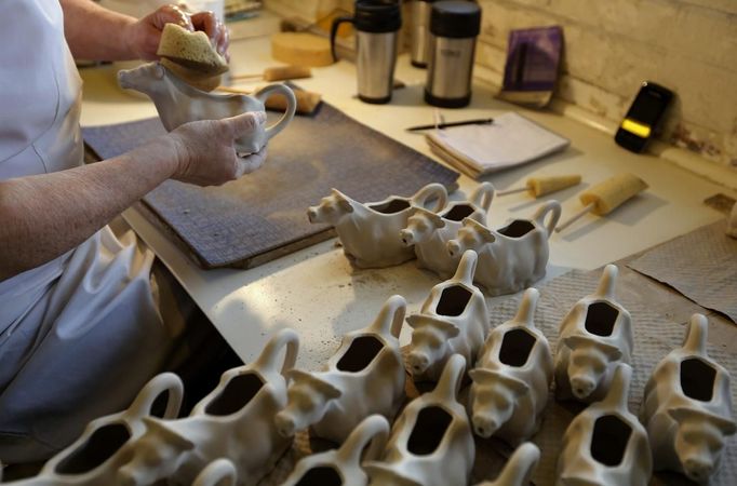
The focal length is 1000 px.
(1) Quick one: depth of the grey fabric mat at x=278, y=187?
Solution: 3.9 feet
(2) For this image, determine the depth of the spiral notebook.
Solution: 4.2 feet
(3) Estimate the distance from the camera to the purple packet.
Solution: 4.6 feet
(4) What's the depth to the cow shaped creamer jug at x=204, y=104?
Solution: 3.4 feet
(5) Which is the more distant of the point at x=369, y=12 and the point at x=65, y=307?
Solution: The point at x=369, y=12
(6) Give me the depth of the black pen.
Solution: 4.4 feet
